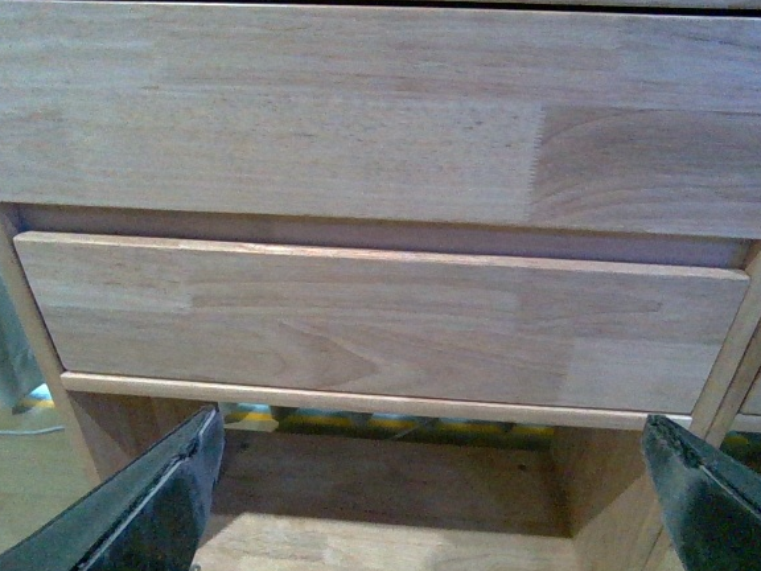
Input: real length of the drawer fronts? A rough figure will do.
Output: 545 mm
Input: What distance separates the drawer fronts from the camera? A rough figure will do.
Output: 409 mm
